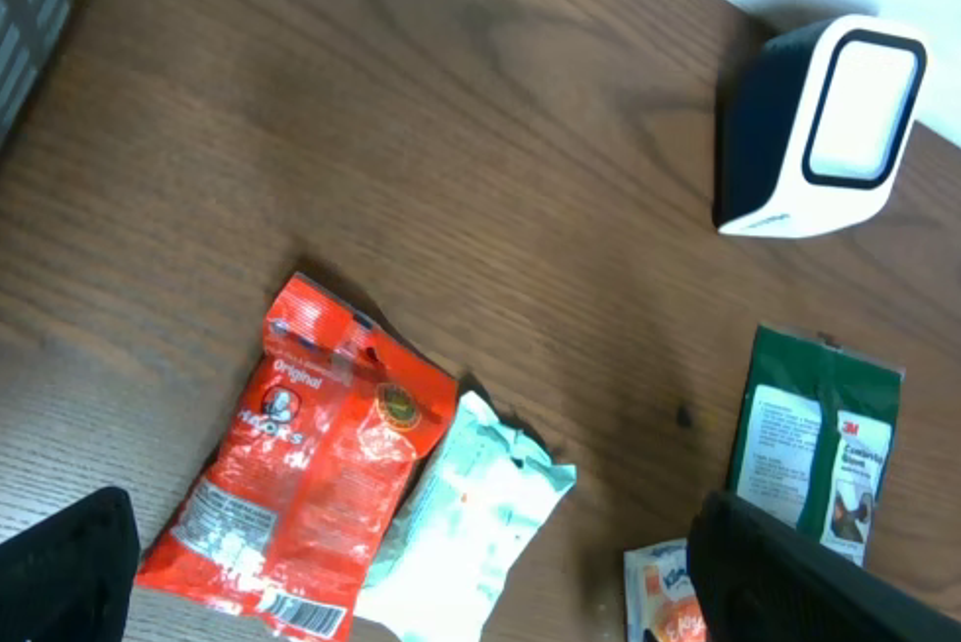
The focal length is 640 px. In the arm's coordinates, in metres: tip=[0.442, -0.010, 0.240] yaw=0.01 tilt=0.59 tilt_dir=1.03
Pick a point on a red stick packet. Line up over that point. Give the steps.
Red stick packet: pixel (267, 550)
Spot straight below the gripper: (251, 387)
Offset right in the picture ≈ 0.007 m
Offset up in the picture ≈ -0.075 m
Picture right, in the arm's axes = (cos(yaw), sin(yaw)) = (cos(0.01), sin(0.01)) = (1.000, 0.010)
Picture up, in the arm's axes = (-sin(yaw), cos(yaw)) = (-0.010, 1.000)
Move = offset right × picture right + offset up × picture up = 0.007 × (1.000, 0.010) + (-0.075) × (-0.010, 1.000) = (0.008, -0.075) m
New position = tip + move = (0.442, -0.010) + (0.008, -0.075) = (0.450, -0.085) m
Distance to move = √(0.008² + (-0.075)²) = 0.075 m
Lined up before the move (within 0.02 m)? 0.075 ≥ 0.02, so no
